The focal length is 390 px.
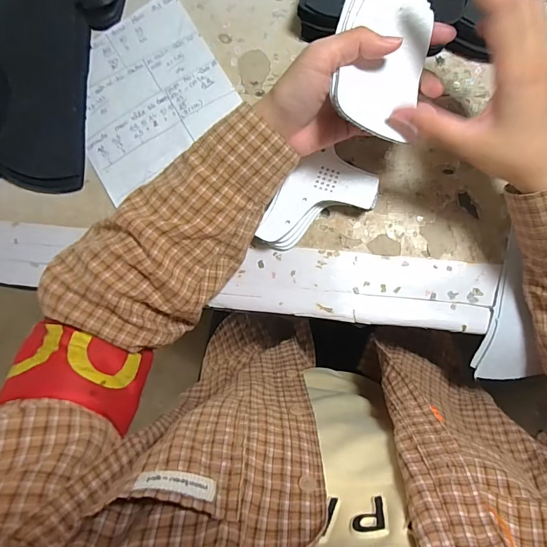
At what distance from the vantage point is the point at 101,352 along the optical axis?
1.059 ft

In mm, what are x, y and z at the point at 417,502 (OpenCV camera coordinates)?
(76, 120, 197)

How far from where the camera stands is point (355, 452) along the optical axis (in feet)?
0.849

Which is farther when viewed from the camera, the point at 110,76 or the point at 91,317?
the point at 110,76

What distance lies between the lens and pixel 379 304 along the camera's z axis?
335 mm

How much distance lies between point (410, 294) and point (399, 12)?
8.48 inches

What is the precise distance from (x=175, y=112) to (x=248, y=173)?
0.443ft

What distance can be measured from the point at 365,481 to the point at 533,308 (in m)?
0.190

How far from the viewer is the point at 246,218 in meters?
0.312

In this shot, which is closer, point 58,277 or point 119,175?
point 58,277

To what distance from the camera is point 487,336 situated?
318 mm

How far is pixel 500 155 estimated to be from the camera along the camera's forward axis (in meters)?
0.230

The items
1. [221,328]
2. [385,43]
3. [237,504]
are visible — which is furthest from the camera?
[221,328]

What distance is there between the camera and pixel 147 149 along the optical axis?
382mm

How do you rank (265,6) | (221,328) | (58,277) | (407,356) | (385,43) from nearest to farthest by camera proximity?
(385,43) → (58,277) → (265,6) → (407,356) → (221,328)

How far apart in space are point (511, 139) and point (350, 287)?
170 millimetres

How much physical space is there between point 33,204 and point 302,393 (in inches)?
11.83

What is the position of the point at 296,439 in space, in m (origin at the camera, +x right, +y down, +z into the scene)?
(0.017, 0.108, 0.258)

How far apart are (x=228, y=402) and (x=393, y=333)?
0.297 meters

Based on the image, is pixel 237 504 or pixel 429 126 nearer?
pixel 237 504

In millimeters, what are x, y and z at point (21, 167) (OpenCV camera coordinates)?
(-217, -94, 384)

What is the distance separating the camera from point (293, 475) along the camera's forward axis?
9.10 inches

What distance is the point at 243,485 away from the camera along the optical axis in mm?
212
